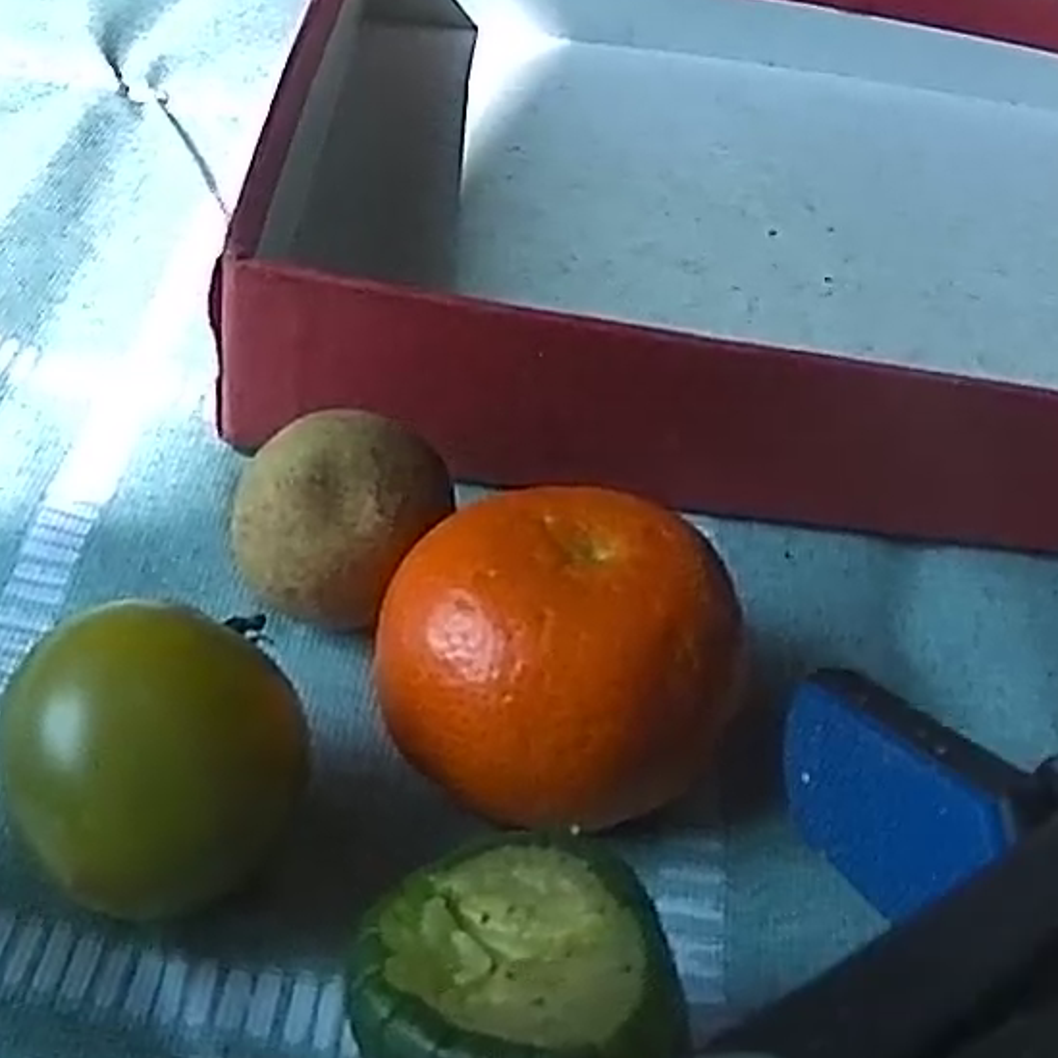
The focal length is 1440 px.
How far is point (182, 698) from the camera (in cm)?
14.3
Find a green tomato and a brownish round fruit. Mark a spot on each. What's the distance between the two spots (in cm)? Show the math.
Green tomato: pixel (145, 739), depth ≈ 14.0 cm
Brownish round fruit: pixel (338, 494), depth ≈ 18.0 cm
Offset across the image ≈ 2.9 cm
Depth offset = 18.0 - 14.0 = 4.0 cm
Total distance = √(offset across the image² + depth offset²) = √(2.9² + 4.0²) = 4.9 cm
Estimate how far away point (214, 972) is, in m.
0.14
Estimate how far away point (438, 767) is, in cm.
15.8
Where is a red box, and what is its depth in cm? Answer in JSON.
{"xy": [735, 226], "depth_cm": 28.6}
